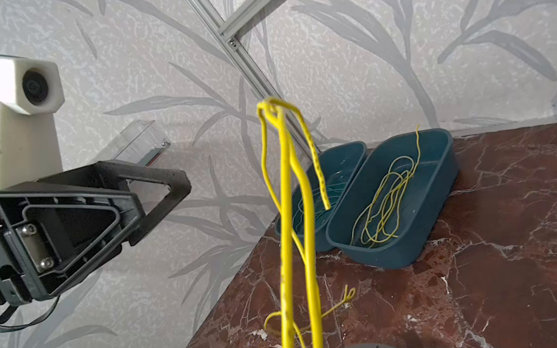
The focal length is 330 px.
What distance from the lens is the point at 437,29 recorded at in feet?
1.834

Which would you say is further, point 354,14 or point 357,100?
point 357,100

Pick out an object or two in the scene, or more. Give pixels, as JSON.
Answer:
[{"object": "teal tray", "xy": [435, 172]}, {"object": "cable", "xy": [287, 273]}]

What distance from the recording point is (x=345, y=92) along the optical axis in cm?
78.0

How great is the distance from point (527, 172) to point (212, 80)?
699 millimetres

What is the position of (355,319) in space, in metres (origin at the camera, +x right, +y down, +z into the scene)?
(0.118, 0.210, 0.479)

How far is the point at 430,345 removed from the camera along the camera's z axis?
1.252 ft

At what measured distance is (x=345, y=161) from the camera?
768 mm

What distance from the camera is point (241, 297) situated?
0.722 m

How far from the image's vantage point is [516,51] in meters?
0.507

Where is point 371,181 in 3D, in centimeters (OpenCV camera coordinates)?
(17.8, 1.7, 63.0)

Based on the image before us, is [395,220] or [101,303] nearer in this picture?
[395,220]

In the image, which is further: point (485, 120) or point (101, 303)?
point (101, 303)

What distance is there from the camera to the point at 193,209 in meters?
0.829

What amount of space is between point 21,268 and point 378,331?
0.415 m

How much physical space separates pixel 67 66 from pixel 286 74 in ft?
1.569

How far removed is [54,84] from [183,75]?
62.1 cm

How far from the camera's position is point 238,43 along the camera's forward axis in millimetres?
882
